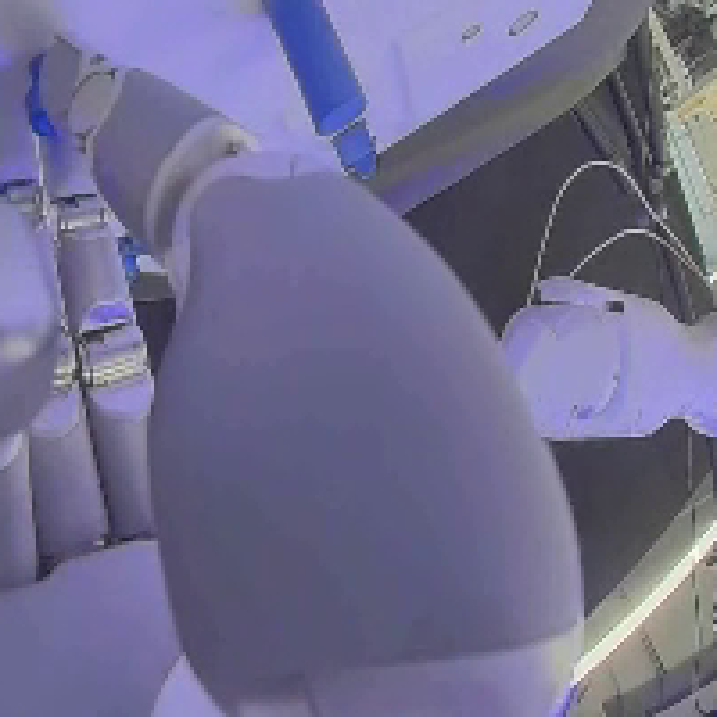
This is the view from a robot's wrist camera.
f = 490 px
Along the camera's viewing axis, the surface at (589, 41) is 429 mm out.
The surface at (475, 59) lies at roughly 284 mm from the camera.
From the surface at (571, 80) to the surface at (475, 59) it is 362 mm.
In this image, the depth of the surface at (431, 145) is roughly 464 mm.
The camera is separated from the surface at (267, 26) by 155 mm.
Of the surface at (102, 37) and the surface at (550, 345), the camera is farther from the surface at (550, 345).
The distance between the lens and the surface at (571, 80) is 560 mm.
